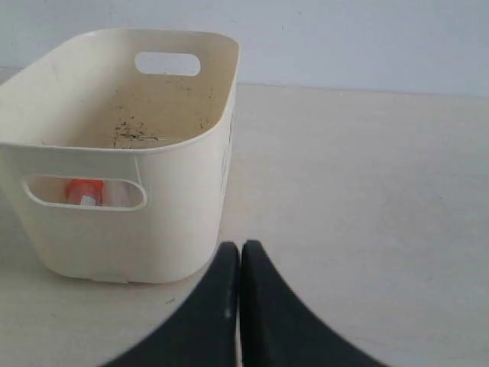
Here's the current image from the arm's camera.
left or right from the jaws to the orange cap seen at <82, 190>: Left
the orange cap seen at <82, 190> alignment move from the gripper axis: 16.3cm left, then 8.8cm down
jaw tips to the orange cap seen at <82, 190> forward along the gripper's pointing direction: 26.1cm
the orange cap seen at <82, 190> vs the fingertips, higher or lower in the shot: Higher
